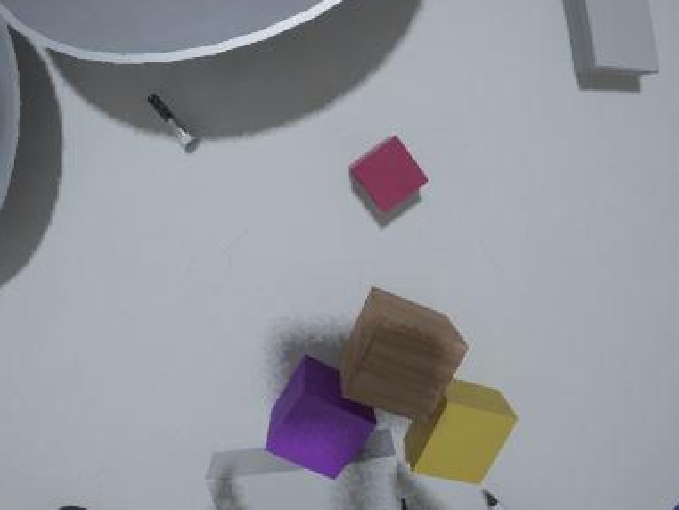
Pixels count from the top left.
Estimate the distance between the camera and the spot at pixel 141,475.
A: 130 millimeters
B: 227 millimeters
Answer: B: 227 millimeters
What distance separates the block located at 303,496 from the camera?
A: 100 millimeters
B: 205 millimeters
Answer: B: 205 millimeters
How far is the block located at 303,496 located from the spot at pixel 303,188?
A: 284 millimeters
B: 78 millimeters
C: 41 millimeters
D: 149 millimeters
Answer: D: 149 millimeters
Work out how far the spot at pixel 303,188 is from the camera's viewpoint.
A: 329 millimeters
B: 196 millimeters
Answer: B: 196 millimeters
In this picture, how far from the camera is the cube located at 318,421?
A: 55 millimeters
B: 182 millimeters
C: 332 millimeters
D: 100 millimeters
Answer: B: 182 millimeters
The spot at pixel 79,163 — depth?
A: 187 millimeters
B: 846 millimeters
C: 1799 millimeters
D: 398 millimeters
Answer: A: 187 millimeters
